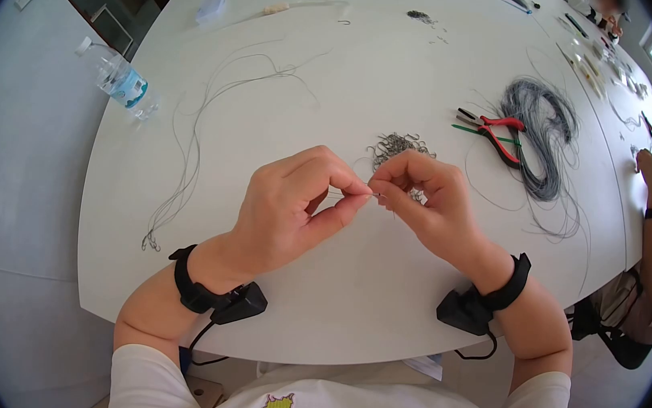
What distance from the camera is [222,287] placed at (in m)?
0.196

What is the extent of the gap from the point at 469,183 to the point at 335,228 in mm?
199

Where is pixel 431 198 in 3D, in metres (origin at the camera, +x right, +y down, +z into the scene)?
(0.088, -0.005, 0.192)

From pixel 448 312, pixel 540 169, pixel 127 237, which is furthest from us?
pixel 127 237

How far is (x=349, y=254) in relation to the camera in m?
0.299

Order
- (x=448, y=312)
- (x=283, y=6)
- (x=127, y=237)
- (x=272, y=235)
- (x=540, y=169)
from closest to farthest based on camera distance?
(x=272, y=235) → (x=448, y=312) → (x=540, y=169) → (x=127, y=237) → (x=283, y=6)

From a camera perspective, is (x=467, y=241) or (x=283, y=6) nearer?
(x=467, y=241)

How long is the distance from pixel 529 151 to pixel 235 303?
1.446 ft

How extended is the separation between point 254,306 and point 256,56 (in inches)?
14.66

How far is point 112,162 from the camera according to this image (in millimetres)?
345

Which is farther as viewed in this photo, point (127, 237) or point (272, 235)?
point (127, 237)

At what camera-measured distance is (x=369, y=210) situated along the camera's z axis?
29.4 centimetres

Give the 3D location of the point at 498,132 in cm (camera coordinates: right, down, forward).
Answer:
(24.5, -10.0, 27.5)

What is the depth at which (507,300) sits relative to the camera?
0.595 ft

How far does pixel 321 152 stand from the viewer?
0.170m

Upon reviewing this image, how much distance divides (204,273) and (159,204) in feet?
0.636

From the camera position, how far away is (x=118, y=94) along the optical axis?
0.834ft

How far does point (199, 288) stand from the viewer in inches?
7.64

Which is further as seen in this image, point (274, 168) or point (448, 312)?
point (448, 312)

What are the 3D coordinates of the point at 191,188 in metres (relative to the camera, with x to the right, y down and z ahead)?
(-0.188, -0.021, 0.309)

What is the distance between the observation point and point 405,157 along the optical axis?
0.632ft

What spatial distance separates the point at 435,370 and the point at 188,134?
56.6cm

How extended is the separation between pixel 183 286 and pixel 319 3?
1.733ft
